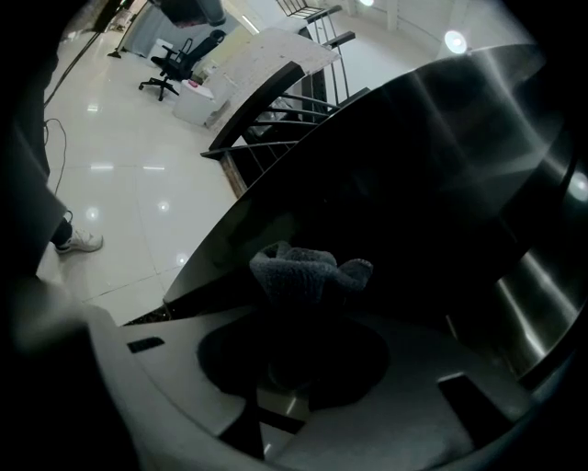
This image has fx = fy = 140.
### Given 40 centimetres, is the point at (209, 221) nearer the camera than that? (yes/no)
No

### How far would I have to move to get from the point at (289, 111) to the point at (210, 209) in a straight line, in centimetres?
About 141.7 centimetres

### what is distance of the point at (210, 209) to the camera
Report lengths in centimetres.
About 105.0 centimetres

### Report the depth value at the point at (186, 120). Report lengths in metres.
About 1.155 metres

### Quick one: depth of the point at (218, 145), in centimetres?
About 126.2 centimetres

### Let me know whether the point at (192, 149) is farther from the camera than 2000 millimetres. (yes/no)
No

